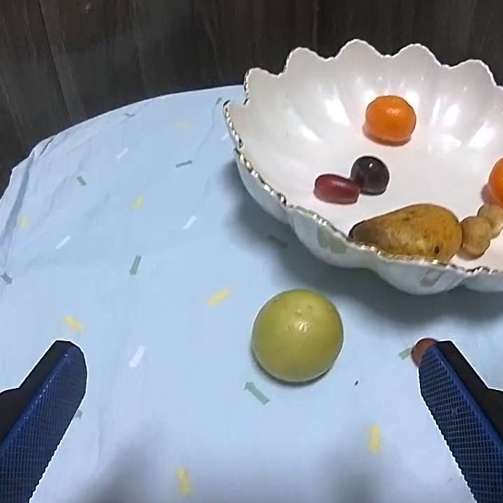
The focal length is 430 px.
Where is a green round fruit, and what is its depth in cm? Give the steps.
Position in the image: (298, 328)
Opposite edges: (276, 377), (318, 294)
Size in pixels = √((318 − 276)² + (377 − 294)²) = 93 px
True size ≈ 4.6 cm
Distance from the camera = focal length × true size / size in pixels = 430 × 4.6 / 93 = 21.3 cm
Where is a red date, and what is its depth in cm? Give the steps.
Position in the image: (336, 190)
Opposite edges: (315, 184), (359, 195)
Size in pixels = √((359 − 315)² + (195 − 184)²) = 45 px
True size ≈ 3.3 cm
Distance from the camera = focal length × true size / size in pixels = 430 × 3.3 / 45 = 31.5 cm
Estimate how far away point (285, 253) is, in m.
0.284
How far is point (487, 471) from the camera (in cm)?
6.7
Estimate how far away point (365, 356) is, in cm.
22.6
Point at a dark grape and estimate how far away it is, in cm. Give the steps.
Position in the image: (371, 174)
Opposite edges: (357, 158), (383, 191)
Size in pixels = √((383 − 357)² + (191 − 158)²) = 42 px
True size ≈ 3.1 cm
Distance from the camera = focal length × true size / size in pixels = 430 × 3.1 / 42 = 31.7 cm
